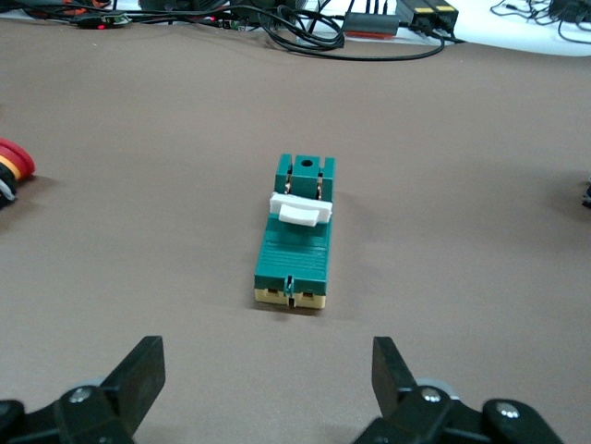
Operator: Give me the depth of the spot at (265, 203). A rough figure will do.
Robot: Around 12 inches.
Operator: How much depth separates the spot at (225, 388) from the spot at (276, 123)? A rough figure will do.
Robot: Around 8 inches.
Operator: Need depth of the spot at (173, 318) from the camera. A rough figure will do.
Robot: Around 9 inches.
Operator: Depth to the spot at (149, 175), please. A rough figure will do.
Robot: Around 13 inches.
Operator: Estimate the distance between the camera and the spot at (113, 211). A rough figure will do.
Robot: Around 11 inches.
